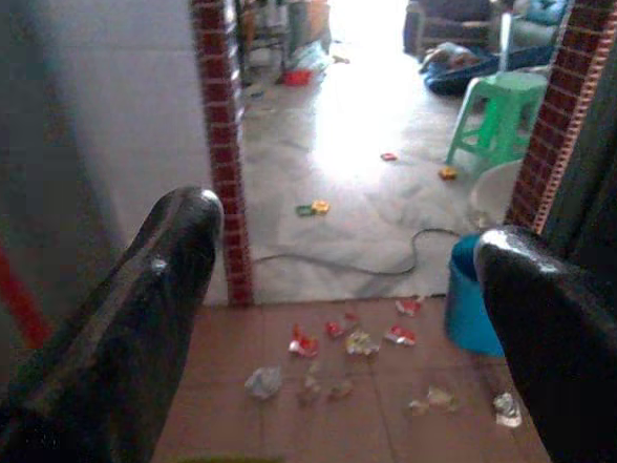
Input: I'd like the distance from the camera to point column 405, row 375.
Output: 104.1 cm
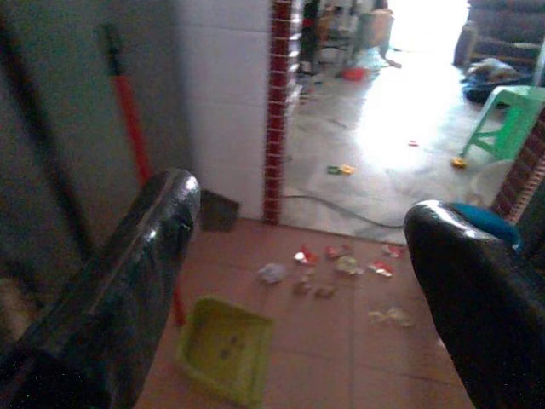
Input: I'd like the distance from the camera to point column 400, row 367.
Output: 92.0 cm
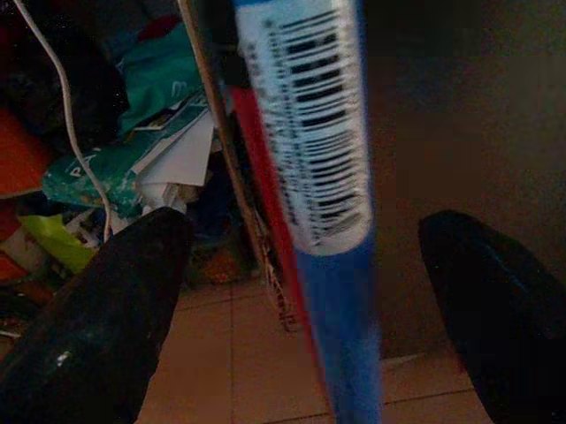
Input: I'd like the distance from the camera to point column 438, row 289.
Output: 8.9 cm
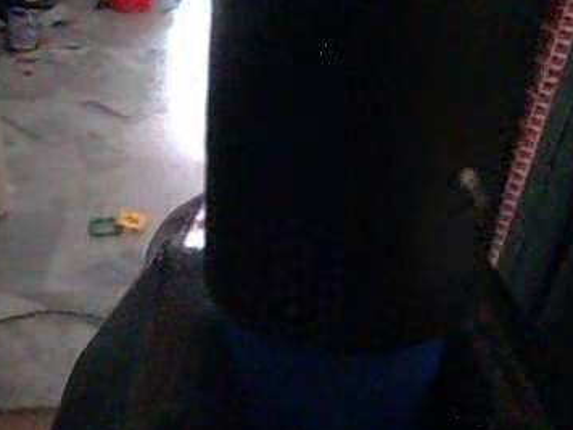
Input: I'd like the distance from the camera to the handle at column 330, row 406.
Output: 6.2 cm
